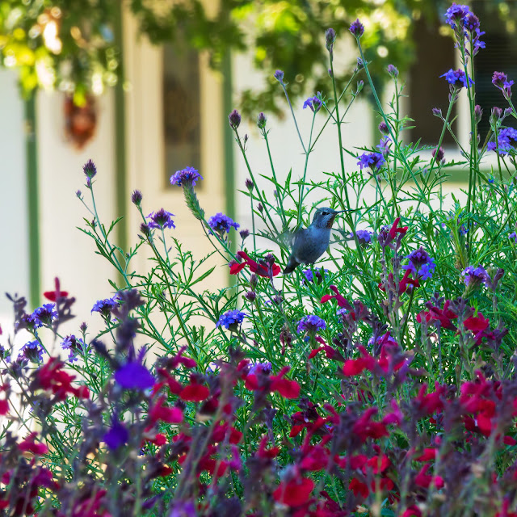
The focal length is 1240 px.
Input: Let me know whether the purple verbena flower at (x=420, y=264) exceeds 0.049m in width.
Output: No
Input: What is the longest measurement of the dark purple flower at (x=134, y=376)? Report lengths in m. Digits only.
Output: 0.03
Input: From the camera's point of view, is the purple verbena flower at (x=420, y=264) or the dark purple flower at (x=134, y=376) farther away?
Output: purple verbena flower
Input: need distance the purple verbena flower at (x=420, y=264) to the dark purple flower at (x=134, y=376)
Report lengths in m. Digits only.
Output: 0.55
